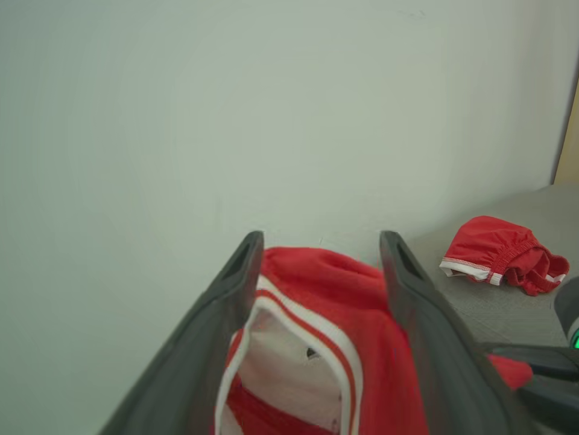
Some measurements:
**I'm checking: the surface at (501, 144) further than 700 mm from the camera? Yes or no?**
yes

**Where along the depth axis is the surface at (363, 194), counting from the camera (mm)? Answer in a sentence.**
The distance from the camera to the surface at (363, 194) is 719 mm.

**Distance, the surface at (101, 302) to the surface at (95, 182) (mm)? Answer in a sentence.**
The direct distance between the surface at (101, 302) and the surface at (95, 182) works out to 205 mm.

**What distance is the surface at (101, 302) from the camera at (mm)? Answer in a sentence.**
Looking through the camera, the surface at (101, 302) is about 511 mm away.

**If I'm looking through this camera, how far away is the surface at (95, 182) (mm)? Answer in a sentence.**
The distance from the camera to the surface at (95, 182) is 466 mm.

